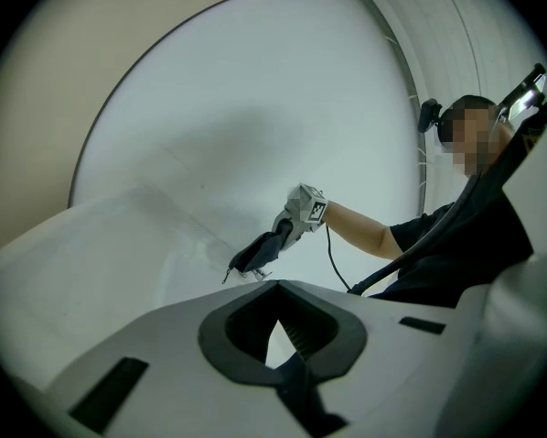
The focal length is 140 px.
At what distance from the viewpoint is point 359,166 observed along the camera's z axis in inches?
26.75

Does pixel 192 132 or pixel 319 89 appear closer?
pixel 192 132

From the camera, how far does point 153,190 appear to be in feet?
1.195

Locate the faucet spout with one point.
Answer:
[246, 272]

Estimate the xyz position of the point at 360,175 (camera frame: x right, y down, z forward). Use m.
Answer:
(0.514, -0.254, 0.709)

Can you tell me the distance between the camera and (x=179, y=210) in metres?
0.428

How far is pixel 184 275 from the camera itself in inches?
14.59

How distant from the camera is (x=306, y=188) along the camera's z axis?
33.6cm

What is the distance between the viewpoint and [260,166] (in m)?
0.486

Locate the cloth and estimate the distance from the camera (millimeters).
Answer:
[262, 251], 379 millimeters

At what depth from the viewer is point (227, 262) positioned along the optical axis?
52.5 cm

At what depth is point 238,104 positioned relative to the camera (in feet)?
1.227

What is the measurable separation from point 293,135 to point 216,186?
35.1 centimetres

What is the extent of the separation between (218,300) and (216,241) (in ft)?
1.584

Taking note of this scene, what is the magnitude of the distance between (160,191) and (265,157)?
38.7 cm

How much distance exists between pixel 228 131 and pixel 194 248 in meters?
0.408

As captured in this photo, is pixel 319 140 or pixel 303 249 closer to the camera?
pixel 319 140

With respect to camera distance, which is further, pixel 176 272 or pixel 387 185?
pixel 387 185

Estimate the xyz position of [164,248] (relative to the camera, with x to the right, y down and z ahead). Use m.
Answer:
(-0.314, 0.088, 0.337)
